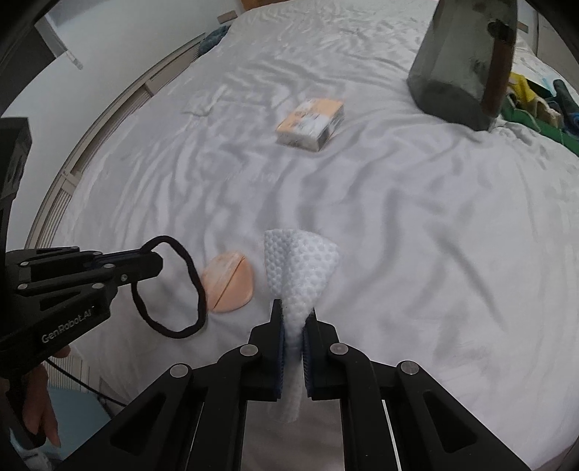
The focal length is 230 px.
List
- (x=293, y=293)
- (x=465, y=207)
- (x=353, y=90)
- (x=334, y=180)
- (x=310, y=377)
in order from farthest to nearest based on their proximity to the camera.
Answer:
(x=353, y=90) > (x=334, y=180) > (x=465, y=207) > (x=293, y=293) > (x=310, y=377)

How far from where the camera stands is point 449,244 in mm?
150

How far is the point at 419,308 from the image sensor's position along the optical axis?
0.138m

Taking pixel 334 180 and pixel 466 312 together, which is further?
pixel 334 180

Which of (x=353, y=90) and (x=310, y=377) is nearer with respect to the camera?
(x=310, y=377)

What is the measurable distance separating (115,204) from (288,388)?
1.339ft

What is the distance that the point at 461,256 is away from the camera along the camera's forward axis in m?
0.142

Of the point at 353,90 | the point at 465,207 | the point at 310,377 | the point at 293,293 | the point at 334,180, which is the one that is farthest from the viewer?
the point at 353,90

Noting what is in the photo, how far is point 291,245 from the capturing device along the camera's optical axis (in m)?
0.108

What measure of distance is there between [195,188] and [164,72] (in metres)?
1.533

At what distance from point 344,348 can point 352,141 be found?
22.3 centimetres

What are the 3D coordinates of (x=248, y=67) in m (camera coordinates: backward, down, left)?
(-0.443, -0.416, 0.102)

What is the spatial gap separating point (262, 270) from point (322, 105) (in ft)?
0.686

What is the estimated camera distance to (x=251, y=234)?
213 mm

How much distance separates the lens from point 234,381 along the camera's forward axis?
0.058 meters

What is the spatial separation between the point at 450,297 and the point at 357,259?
81mm

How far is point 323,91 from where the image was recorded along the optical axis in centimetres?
30.1

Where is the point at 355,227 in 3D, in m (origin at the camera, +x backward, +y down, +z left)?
(-0.184, -0.007, -0.055)

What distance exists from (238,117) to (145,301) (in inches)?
11.66

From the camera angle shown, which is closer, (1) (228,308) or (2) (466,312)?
(2) (466,312)

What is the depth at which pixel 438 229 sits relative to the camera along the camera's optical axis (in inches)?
6.24

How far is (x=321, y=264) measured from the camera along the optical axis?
0.104 m

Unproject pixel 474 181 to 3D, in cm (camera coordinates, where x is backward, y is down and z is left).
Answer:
(-16.5, -5.6, -18.1)
